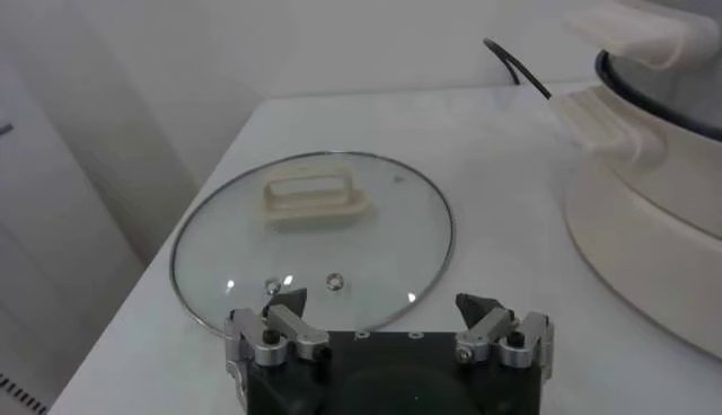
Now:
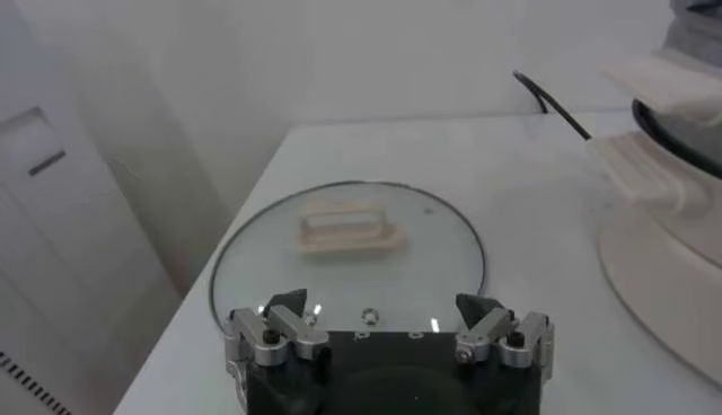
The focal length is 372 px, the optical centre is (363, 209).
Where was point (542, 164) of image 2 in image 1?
[512, 132]
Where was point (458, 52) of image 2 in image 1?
[429, 21]
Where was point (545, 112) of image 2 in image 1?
[517, 83]
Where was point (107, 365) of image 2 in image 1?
[73, 350]
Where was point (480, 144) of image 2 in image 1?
[451, 115]
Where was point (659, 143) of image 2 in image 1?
[618, 94]
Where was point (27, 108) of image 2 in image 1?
out of view
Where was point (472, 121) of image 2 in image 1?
[444, 93]
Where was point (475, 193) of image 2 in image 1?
[445, 161]
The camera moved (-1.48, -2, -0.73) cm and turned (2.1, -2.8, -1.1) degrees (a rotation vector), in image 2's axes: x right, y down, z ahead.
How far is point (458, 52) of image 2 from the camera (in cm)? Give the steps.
Match in image 1: (429, 21)
Lens distortion: small
With the camera's turn undone = (429, 21) rotated by (-2.1, 2.8, 1.1) degrees = (450, 37)
Parallax in y = 37 - 52 = -15 px
Pixels from centre = 37 - 209 = -172 px
Depth = (focal length * move down - pixels from centre * move ahead) / parallax = (372 * (-2) - (-172) * (-0.73)) / (-15) = (-744 - 125.56) / (-15) = -869.56 / (-15) = 58.0 cm
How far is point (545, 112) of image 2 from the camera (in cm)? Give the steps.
Match in image 1: (517, 83)
Lens distortion: small
With the camera's turn undone = (517, 83) rotated by (-2.1, 2.8, 1.1) degrees = (539, 99)
Parallax in y = 99 - 112 = -13 px
Pixels from centre = 99 - 209 = -110 px
Depth = (focal length * move down - pixels from centre * move ahead) / parallax = (372 * (-2) - (-110) * (-0.73)) / (-13) = (-744 - 80.3) / (-13) = -824.3 / (-13) = 63.4 cm
